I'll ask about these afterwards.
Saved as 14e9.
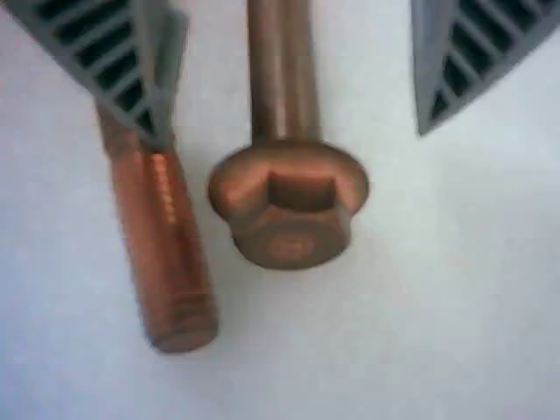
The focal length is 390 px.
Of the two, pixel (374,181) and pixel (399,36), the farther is pixel (374,181).
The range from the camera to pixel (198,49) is 0.13 metres.
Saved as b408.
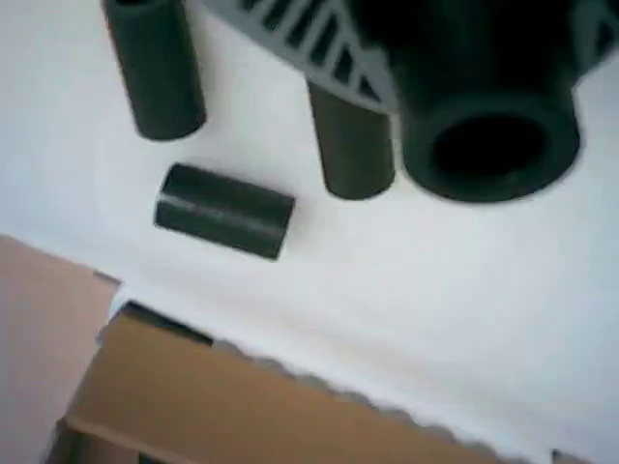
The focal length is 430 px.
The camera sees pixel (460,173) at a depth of 0.06 metres.
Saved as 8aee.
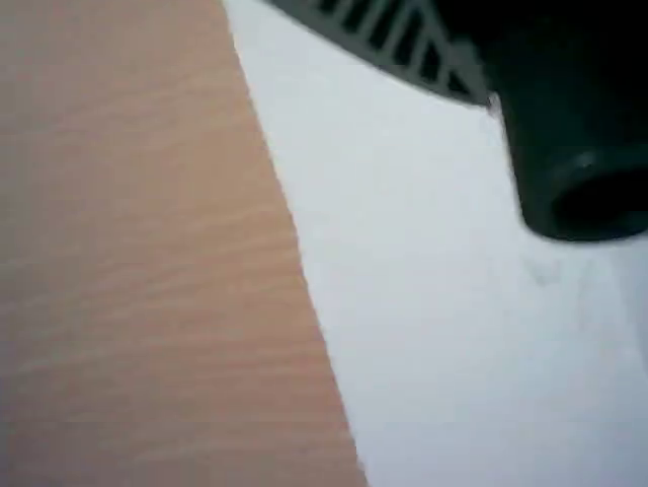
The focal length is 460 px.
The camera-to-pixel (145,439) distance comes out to 0.27 metres.
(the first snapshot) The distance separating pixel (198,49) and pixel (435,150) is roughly 0.09 metres.
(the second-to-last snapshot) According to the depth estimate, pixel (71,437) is 0.18 metres from the camera.
